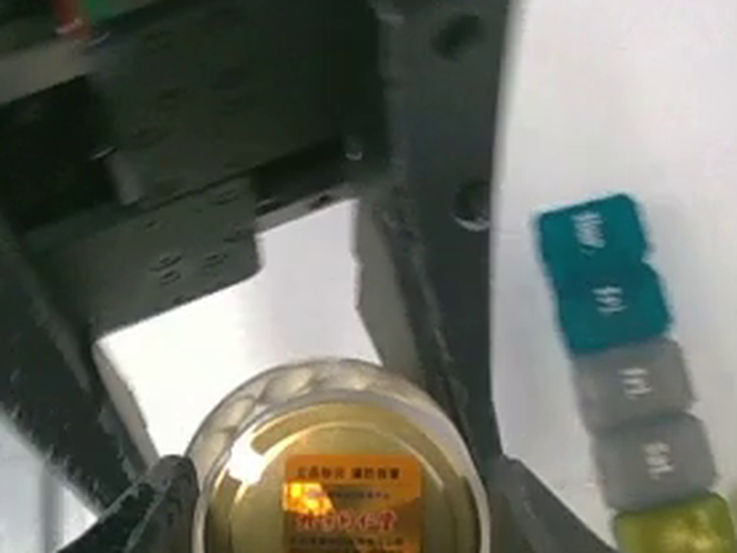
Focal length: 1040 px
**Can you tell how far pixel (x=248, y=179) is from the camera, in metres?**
0.191 metres

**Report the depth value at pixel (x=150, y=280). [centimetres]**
20.3 centimetres

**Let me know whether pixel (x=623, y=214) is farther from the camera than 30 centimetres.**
yes

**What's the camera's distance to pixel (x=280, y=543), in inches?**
5.2 inches

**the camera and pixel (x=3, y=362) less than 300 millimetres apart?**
yes

